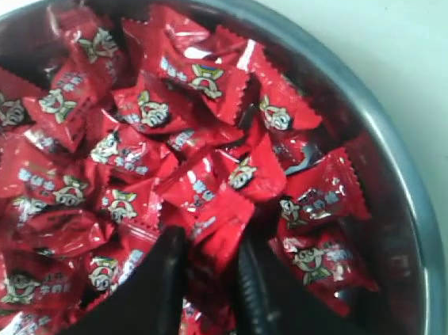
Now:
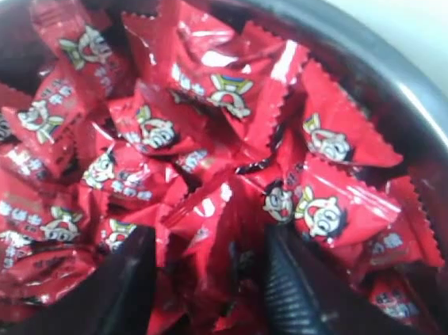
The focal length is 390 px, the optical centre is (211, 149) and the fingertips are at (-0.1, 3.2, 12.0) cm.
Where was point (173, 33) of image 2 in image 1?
[161, 33]
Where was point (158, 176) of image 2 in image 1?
[153, 153]
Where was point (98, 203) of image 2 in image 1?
[102, 175]
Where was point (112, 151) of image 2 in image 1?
[117, 132]
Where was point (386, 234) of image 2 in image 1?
[326, 193]
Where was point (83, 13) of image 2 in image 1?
[95, 17]
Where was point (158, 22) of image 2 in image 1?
[149, 26]
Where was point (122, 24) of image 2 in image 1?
[121, 28]
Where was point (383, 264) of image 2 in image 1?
[324, 217]
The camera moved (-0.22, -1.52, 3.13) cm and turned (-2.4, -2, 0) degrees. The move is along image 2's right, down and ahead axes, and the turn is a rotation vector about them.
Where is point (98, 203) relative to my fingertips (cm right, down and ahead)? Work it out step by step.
In image 1: (102, 175)
Lens distortion: small
Without the rotation = (102, 175) rotated by (2.4, 2, 0) degrees = (117, 158)
Disparity in y = 158 - 203 = -45 px
Pixels from centre = 158 - 149 = 9 px
Depth = (focal length * move down - pixels from centre * move ahead) / disparity = (390 * (-1.52) - 9 * 3.13) / (-45) = (-592.8 - 28.17) / (-45) = -620.97 / (-45) = 13.8 cm
Right of the camera = (x - centre x) * depth / focal length = (98 - 211) * 13.8 / 390 = -4.0 cm
Down from the camera = (y - centre y) * depth / focal length = (203 - 149) * 13.8 / 390 = 1.9 cm
From the fingertips = (right, down, depth) - fingertips = (-4.0, 1.9, 13.8) - (-0.1, 3.2, 12.0) = (-3.9, -1.3, 1.8) cm
Would the fingertips close on that exact spot? no
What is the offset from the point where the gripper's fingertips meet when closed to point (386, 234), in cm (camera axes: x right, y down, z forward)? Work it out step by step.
In image 1: (326, 193)
Lens distortion: small
Without the rotation = (326, 193) rotated by (2.4, 2, 0) degrees = (340, 177)
Disparity in y = 177 - 234 = -57 px
Pixels from centre = 177 - 149 = 28 px
Depth = (focal length * move down - pixels from centre * move ahead) / disparity = (390 * (-1.52) - 28 * 3.13) / (-57) = (-592.8 - 87.64) / (-57) = -680.44 / (-57) = 11.9 cm
Right of the camera = (x - centre x) * depth / focal length = (386 - 211) * 11.9 / 390 = 5.3 cm
Down from the camera = (y - centre y) * depth / focal length = (234 - 149) * 11.9 / 390 = 2.6 cm
From the fingertips = (right, down, depth) - fingertips = (5.3, 2.6, 11.9) - (-0.1, 3.2, 12.0) = (5.4, -0.6, -0.1) cm
Would the fingertips close on that exact spot? no
